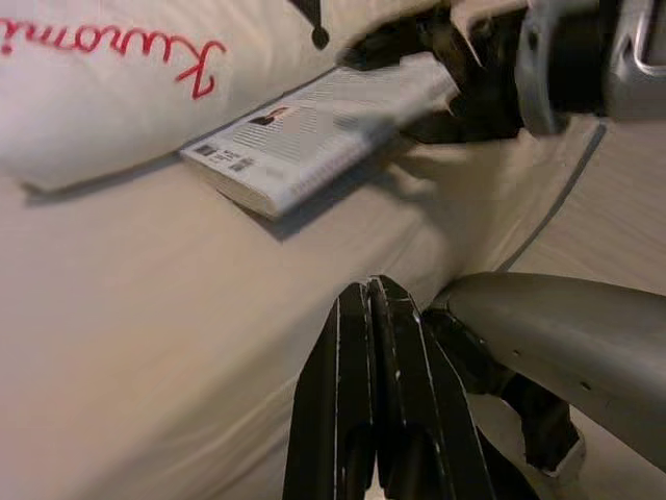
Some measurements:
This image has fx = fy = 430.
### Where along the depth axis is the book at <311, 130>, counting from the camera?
304 mm

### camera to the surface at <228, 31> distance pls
317 mm

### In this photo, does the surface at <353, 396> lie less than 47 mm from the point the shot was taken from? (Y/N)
N

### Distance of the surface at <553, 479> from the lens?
537 mm

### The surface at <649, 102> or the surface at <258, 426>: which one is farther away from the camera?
the surface at <258, 426>

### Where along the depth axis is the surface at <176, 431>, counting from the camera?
207 mm

